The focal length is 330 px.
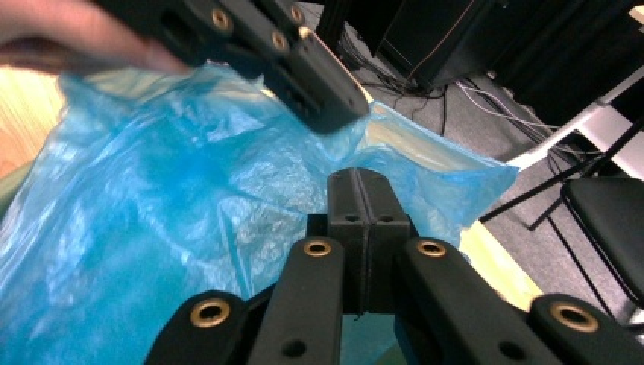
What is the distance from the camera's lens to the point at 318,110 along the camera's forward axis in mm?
130

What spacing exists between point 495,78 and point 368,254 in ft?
7.53

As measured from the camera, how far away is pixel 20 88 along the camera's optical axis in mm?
368

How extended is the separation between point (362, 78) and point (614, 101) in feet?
3.98

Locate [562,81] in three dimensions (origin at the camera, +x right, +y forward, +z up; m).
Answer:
(1.285, 1.744, 0.536)

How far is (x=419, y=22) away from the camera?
1.43 meters

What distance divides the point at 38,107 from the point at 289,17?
38.4 centimetres

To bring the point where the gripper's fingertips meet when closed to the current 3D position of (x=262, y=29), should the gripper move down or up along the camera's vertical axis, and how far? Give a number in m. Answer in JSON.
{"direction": "up", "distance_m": 0.054}

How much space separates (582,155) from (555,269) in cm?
78.9

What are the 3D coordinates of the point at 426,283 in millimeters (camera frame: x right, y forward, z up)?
(19, 58, -18)

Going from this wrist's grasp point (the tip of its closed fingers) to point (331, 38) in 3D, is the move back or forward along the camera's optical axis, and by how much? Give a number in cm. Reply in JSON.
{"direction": "forward", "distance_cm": 143.3}

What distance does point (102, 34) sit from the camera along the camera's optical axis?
94 millimetres

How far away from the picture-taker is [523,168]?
1579mm

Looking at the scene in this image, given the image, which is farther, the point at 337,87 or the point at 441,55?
the point at 441,55

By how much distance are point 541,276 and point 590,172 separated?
1.679ft

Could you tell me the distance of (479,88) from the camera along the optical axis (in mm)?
1917

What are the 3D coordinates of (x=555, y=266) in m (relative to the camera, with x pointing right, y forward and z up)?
(0.944, 1.323, -0.343)

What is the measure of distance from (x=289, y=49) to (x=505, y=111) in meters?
2.06

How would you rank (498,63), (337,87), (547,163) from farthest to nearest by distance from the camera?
1. (498,63)
2. (547,163)
3. (337,87)

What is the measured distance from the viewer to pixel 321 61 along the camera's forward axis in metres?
0.12

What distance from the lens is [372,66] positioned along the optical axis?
1.63 m

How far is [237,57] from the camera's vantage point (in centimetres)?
10.0

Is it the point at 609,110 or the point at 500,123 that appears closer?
the point at 609,110

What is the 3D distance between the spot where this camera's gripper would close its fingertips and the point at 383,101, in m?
1.56

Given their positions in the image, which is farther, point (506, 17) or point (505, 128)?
point (505, 128)

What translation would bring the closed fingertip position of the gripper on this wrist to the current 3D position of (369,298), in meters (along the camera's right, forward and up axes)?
(0.003, -0.033, -0.022)

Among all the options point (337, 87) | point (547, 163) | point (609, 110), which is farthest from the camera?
point (547, 163)
